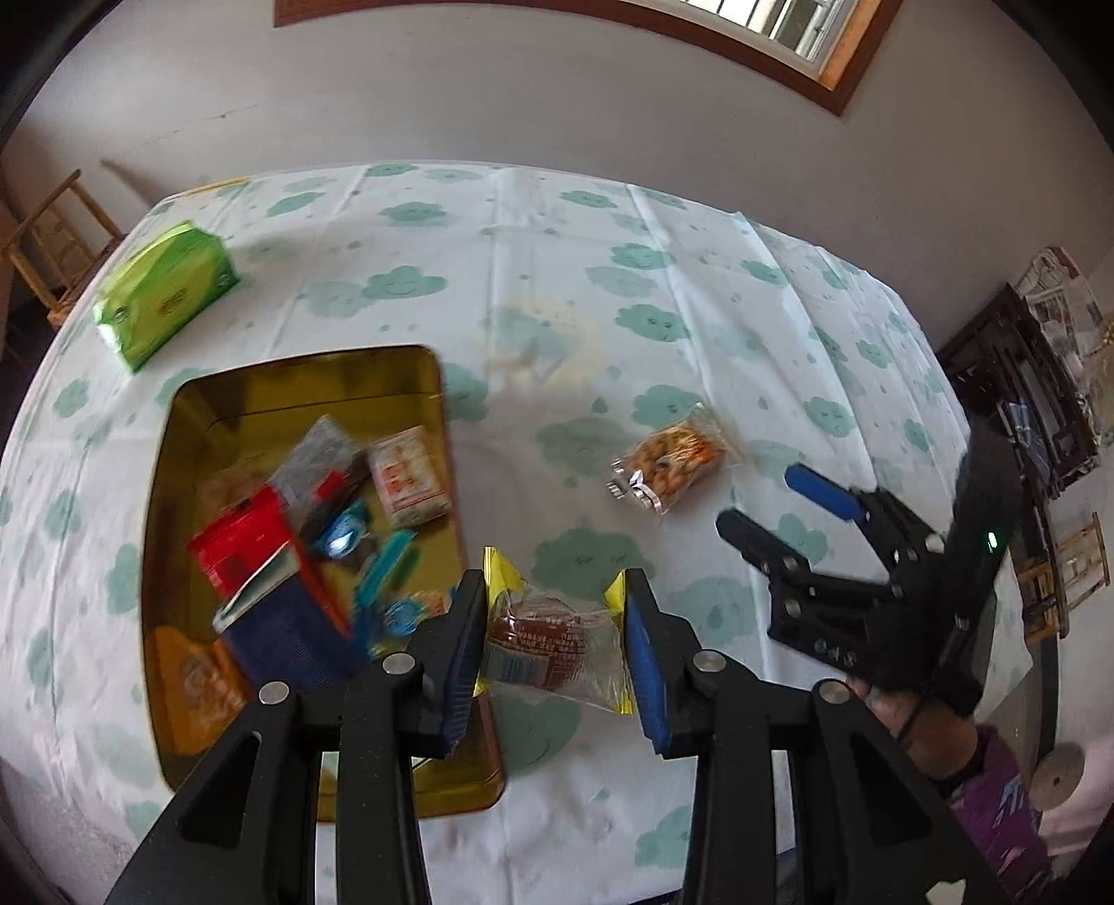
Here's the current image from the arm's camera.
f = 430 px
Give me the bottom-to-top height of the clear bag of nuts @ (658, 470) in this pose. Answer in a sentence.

The clear bag of nuts @ (658, 470) rises 2.1 cm from the table.

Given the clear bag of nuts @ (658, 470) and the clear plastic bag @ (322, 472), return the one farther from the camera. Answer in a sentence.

Of the clear bag of nuts @ (658, 470) and the clear plastic bag @ (322, 472), the one farther from the camera is the clear bag of nuts.

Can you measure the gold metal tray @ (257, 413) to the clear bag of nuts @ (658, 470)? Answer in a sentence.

Going straight from the gold metal tray @ (257, 413) to the clear bag of nuts @ (658, 470) covers 26.1 cm.

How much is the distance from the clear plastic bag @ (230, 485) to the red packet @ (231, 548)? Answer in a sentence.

The segment joining the clear plastic bag @ (230, 485) and the red packet @ (231, 548) has a length of 4.8 cm.

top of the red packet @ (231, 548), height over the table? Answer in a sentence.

The top of the red packet @ (231, 548) is 3.8 cm above the table.

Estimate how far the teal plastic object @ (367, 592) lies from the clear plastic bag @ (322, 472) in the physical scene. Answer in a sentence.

The clear plastic bag @ (322, 472) and the teal plastic object @ (367, 592) sit about 6.7 cm from each other.

